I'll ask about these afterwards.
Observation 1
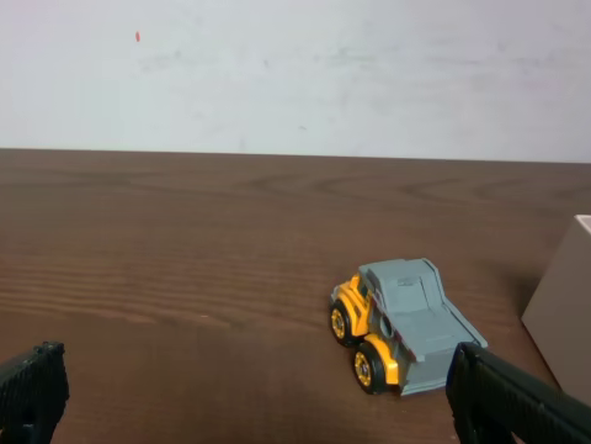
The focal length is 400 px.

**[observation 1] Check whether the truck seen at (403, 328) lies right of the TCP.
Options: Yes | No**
Yes

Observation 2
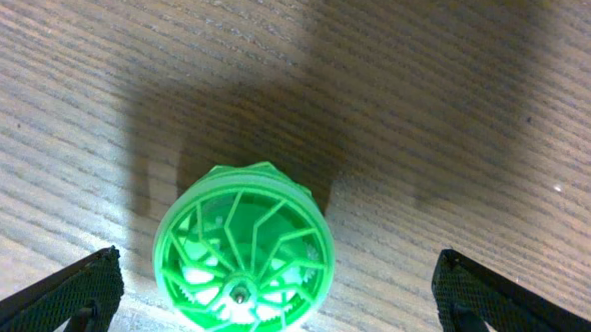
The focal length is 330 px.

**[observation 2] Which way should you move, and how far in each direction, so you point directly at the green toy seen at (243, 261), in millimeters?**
left 7 millimetres and up 7 millimetres

